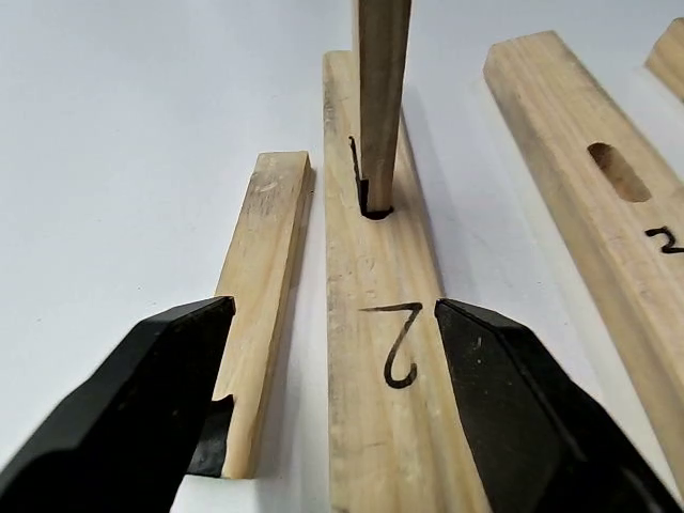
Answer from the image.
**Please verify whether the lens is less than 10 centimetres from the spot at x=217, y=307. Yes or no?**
yes

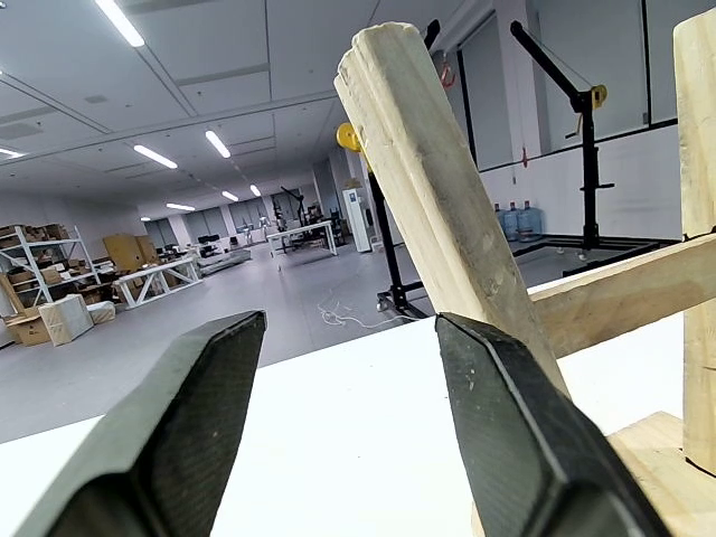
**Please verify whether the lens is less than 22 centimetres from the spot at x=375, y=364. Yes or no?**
no

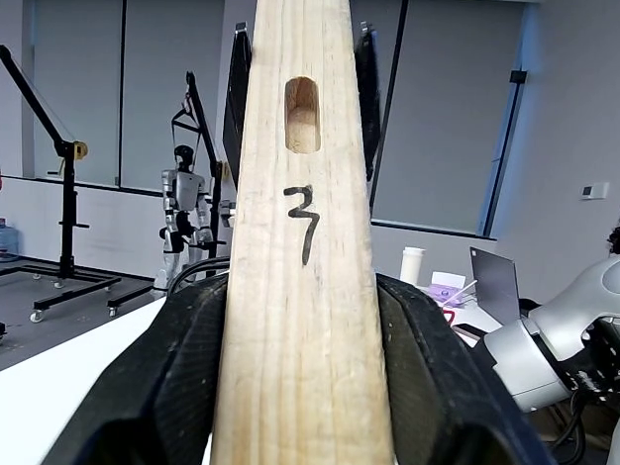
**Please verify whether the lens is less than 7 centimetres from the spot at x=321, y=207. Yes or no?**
no

